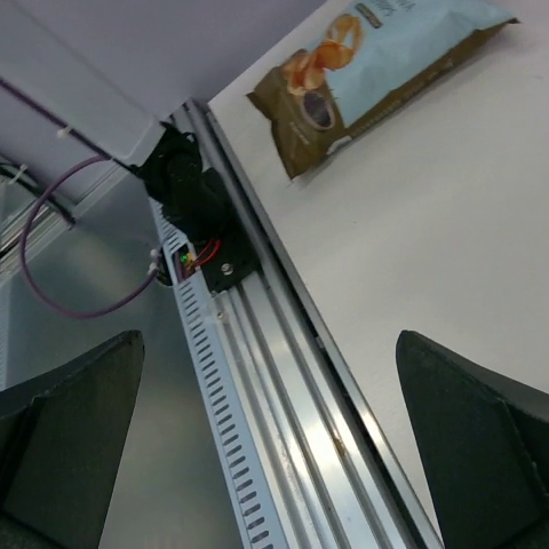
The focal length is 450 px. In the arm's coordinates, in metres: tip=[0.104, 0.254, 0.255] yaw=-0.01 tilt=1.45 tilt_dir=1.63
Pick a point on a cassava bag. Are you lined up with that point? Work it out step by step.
Cassava bag: at (383, 69)
Going straight down, the gripper lands at: (444, 455)
Gap right in the image ~ 0.030 m (as if seen from straight overhead; perspective puts the point's pixel left of the landing spot)
Gap up in the image ~ 0.357 m
Image right, in the arm's axes = (cos(yaw), sin(yaw)) = (cos(-0.01), sin(-0.01)) = (1.000, -0.010)
Image up, in the arm's axes = (-sin(yaw), cos(yaw)) = (0.010, 1.000)
Move = gap right * image right + gap up * image up = 0.030 * (1.000, -0.010) + 0.357 * (0.010, 1.000) = (0.034, 0.357) m
Goal = tip + move = (0.104, 0.254) + (0.034, 0.357) = (0.138, 0.611) m
Distance to move = sqrt(0.034**2 + 0.357**2) = 0.359 m
Lined up (within 0.02 m)? 0.359 >= 0.02, so no
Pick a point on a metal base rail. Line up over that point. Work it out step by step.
Metal base rail: at (280, 378)
Going straight down, the gripper lands at: (444, 455)
Gap right in the image ~ -0.137 m
Gap up in the image ~ 0.086 m
Image right, in the arm's axes = (cos(yaw), sin(yaw)) = (cos(-0.01), sin(-0.01)) = (1.000, -0.010)
Image up, in the arm's axes = (-sin(yaw), cos(yaw)) = (0.010, 1.000)
Move = gap right * image right + gap up * image up = -0.137 * (1.000, -0.010) + 0.086 * (0.010, 1.000) = (-0.136, 0.087) m
Goal = tip + move = (0.104, 0.254) + (-0.136, 0.087) = (-0.032, 0.341) m
Distance to move = sqrt((-0.136)**2 + 0.087**2) = 0.161 m
Lined up before the move (within 0.02 m)? 0.161 >= 0.02, so no
